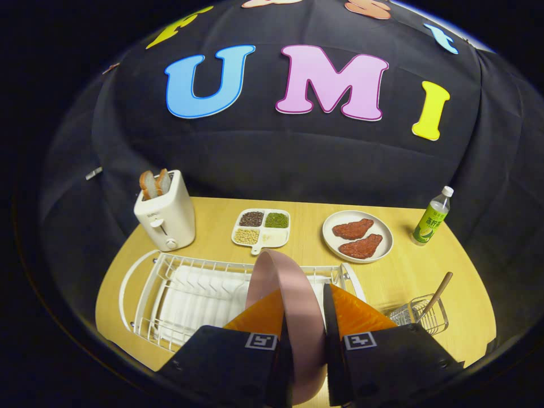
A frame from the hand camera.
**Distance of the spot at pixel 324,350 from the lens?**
6.4 cm

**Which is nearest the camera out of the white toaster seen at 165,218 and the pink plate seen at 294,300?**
the pink plate

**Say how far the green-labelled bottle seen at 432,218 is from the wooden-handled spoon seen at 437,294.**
26.2 cm

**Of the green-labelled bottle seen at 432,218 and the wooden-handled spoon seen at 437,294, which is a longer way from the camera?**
the green-labelled bottle

